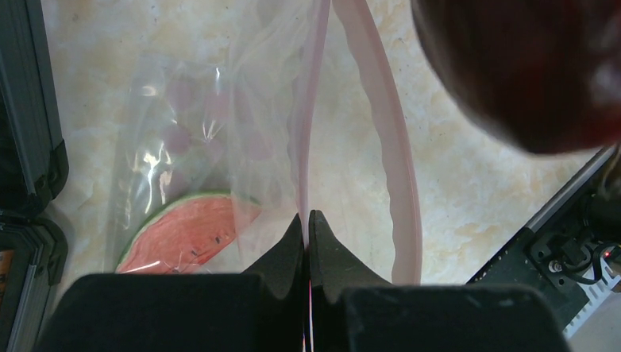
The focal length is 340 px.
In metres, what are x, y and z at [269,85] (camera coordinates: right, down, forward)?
(-0.040, -0.087, 0.330)

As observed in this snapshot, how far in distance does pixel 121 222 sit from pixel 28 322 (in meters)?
0.094

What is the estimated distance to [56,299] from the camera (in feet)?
0.956

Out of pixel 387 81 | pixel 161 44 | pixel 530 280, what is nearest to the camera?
pixel 161 44

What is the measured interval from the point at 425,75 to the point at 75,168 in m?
0.348

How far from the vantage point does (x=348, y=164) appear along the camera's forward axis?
34.5 cm

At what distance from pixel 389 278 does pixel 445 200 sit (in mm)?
102

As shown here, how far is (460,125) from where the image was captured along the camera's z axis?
370 millimetres

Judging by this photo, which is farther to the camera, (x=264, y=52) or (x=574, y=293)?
(x=574, y=293)

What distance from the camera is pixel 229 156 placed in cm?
32.3

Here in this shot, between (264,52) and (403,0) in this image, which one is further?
(403,0)

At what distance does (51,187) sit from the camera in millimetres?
242

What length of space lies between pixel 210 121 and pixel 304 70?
0.104m

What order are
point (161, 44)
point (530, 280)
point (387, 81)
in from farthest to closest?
point (530, 280)
point (387, 81)
point (161, 44)

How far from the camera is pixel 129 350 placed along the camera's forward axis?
0.097 feet

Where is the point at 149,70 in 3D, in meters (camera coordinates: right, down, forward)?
(-0.147, -0.096, 0.310)

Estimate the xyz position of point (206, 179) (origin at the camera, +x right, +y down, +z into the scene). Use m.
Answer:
(-0.096, 0.004, 0.318)

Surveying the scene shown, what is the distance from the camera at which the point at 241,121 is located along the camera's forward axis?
0.325 metres

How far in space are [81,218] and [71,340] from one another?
12.72 inches

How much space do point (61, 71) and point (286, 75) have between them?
0.198 meters

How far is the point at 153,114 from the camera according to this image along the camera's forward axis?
31.0 cm

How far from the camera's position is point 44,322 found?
275 mm

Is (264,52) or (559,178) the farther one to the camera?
(559,178)
